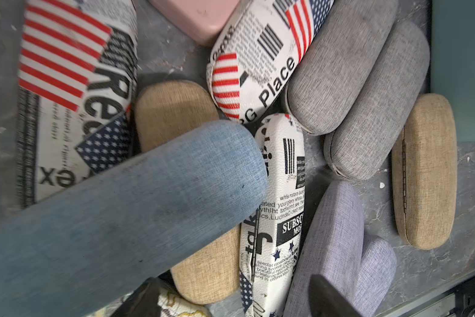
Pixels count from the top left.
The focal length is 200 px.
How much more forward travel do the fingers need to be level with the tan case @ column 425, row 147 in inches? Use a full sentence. The forward offset of the tan case @ column 425, row 147 from the gripper's fingertips along the gripper's pointing direction is 5.3 inches.
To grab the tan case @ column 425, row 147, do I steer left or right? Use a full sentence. To line up with the tan case @ column 425, row 147, the gripper must shift right.
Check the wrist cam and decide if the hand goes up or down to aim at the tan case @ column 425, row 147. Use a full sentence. As shown by the wrist cam, the gripper reaches the tan case @ column 425, row 147 in aim by moving up.
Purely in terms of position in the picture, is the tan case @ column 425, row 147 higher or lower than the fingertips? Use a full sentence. In the picture, the tan case @ column 425, row 147 appears higher than the fingertips.
